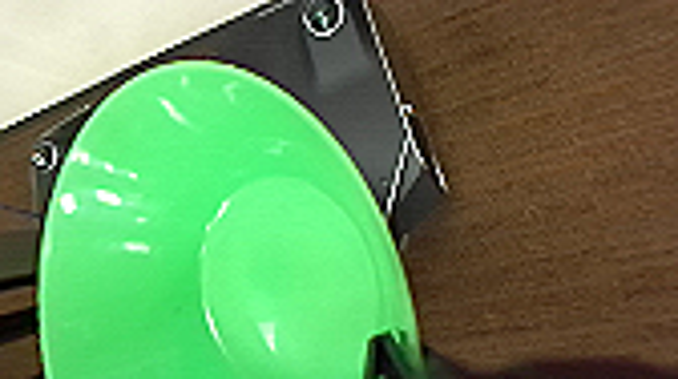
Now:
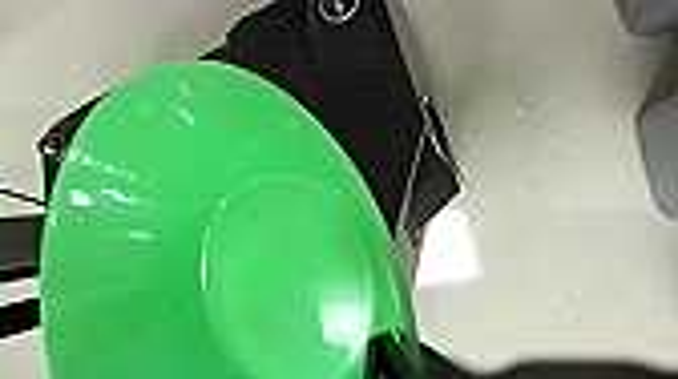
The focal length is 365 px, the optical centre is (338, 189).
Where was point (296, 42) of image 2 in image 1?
[283, 56]
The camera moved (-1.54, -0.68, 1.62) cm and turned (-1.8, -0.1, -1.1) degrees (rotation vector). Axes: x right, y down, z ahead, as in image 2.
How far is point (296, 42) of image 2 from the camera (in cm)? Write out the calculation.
In image 1: (283, 56)
Lens distortion: small
Without the rotation = (283, 56) rotated by (1.8, 0.1, 1.1) degrees = (286, 42)
Disparity in x = 286 - 296 = -10 px
Pixels from centre = 286 - 338 = -52 px
Depth = (focal length * move right - pixels from centre * move ahead) / disparity = (365 * (-1.54) - (-52) * 1.62) / (-10) = (-562.1 - (-84.24)) / (-10) = -477.86 / (-10) = 47.8 cm
